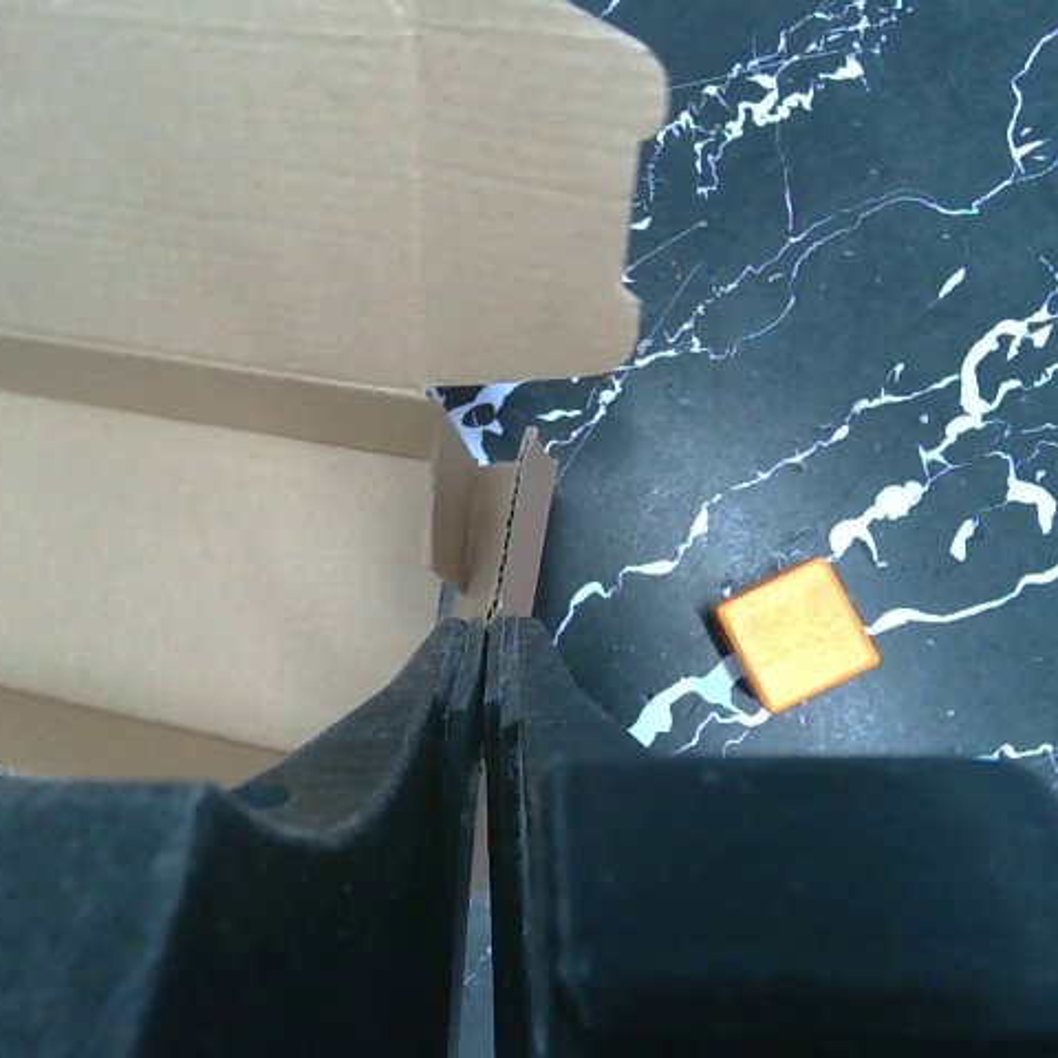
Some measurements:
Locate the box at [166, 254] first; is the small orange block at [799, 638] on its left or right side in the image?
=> right
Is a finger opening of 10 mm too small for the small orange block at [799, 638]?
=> yes
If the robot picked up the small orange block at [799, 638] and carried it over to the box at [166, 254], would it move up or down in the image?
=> up
